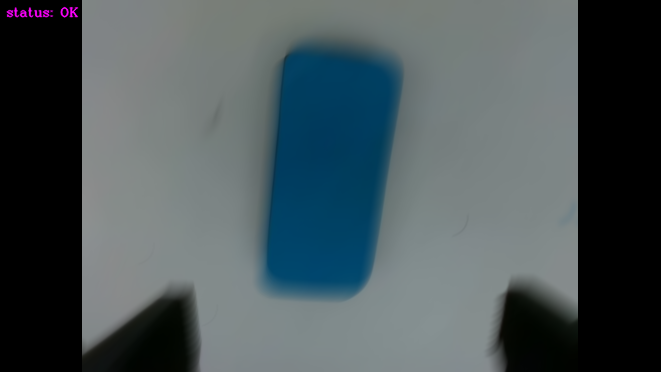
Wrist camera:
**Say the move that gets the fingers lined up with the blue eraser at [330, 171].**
0.5 cm left and 0.6 cm up.

